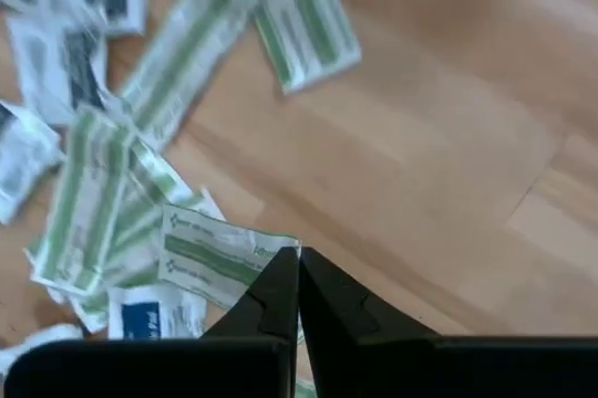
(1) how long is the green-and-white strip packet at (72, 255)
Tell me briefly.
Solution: Best guess, 8.4 cm.
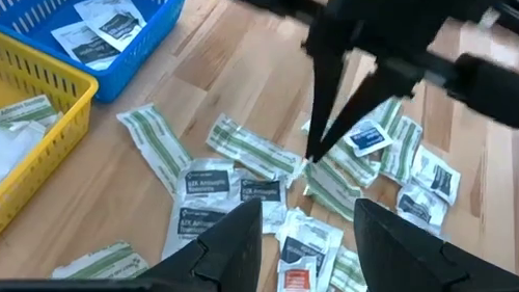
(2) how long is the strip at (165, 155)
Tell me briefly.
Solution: Best guess, 6.8 cm.
